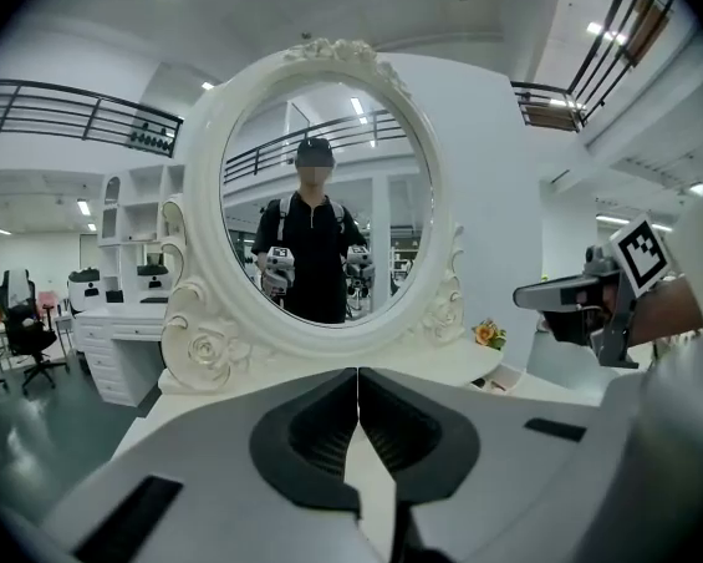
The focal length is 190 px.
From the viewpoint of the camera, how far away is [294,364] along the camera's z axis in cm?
31.3

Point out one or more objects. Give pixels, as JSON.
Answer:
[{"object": "mirror", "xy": [321, 211]}]

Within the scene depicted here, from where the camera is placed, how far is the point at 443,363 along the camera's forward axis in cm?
39.2

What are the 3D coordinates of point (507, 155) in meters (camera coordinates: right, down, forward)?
(0.648, -0.528, 0.554)

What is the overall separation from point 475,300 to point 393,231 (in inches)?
101.25

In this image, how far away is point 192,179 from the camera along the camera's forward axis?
0.691ft

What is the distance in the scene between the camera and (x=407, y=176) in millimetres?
2786

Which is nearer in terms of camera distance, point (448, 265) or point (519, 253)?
point (448, 265)

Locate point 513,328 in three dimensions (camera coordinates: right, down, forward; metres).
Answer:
(0.665, 0.196, 0.619)

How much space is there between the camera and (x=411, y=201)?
288.1 centimetres

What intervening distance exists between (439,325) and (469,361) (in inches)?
4.52

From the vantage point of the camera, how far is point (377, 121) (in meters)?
2.67

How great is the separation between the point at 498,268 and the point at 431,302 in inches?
18.09

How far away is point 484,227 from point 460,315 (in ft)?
1.38

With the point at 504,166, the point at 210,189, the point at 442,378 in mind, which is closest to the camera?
the point at 210,189

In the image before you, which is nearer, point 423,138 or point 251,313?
point 251,313

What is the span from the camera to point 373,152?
2.76 metres

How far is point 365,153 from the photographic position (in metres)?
2.81
